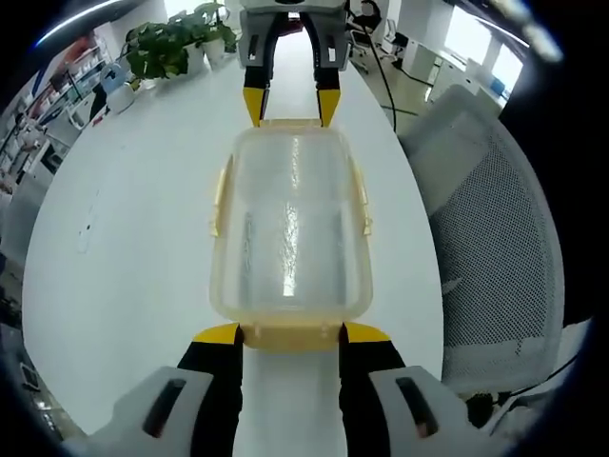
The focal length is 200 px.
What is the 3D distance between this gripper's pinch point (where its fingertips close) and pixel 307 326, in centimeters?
1.8

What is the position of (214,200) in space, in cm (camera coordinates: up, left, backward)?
(4.0, 11.2, -24.8)

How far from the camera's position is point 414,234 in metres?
0.23

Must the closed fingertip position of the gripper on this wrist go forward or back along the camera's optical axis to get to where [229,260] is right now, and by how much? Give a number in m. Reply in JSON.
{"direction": "forward", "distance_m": 0.067}

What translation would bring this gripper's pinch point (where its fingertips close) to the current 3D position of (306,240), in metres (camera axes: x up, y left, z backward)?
(0.041, -0.010, -0.075)

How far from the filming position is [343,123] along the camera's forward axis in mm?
325

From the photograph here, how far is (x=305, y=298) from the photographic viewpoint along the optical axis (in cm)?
17.3

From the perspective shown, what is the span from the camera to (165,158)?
286mm

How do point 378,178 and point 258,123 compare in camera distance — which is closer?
point 258,123

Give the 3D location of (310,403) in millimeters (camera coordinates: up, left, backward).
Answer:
(-178, -11, -151)

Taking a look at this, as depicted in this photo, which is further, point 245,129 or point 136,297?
point 245,129

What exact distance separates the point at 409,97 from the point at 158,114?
107.00 inches

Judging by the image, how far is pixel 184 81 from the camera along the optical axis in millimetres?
450

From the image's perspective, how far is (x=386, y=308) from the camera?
0.642 ft

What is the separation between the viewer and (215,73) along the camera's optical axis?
45.2cm

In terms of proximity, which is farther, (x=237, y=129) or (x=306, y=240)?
(x=237, y=129)

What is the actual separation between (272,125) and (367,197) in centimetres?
15.2

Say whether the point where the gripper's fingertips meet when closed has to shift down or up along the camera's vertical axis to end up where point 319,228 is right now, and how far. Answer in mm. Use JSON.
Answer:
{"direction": "up", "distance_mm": 53}

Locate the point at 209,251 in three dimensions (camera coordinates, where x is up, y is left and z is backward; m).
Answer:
(-0.025, 0.105, -0.219)

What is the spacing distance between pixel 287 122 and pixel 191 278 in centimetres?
19.9

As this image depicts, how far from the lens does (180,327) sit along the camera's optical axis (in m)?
0.18

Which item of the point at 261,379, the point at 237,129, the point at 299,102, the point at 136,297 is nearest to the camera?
the point at 261,379

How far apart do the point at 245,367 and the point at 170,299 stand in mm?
116

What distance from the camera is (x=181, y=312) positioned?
0.613ft

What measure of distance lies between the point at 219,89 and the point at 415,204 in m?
0.51

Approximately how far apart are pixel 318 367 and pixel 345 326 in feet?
0.36

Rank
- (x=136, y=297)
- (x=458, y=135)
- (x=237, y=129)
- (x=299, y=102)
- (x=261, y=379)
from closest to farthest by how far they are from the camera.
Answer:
(x=261, y=379) → (x=136, y=297) → (x=458, y=135) → (x=237, y=129) → (x=299, y=102)
